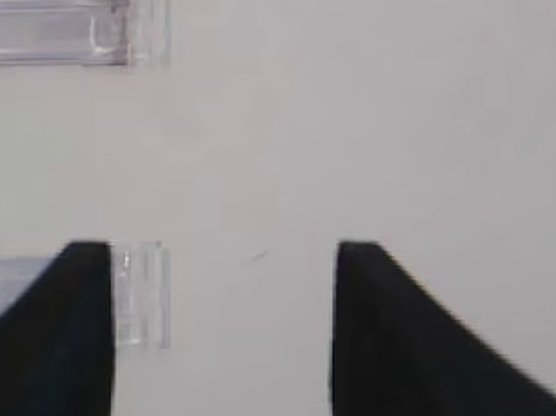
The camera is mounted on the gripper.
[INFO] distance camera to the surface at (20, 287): 327 mm
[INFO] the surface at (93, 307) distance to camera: 103 mm
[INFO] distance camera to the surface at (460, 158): 366 mm
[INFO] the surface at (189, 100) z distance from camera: 371 mm
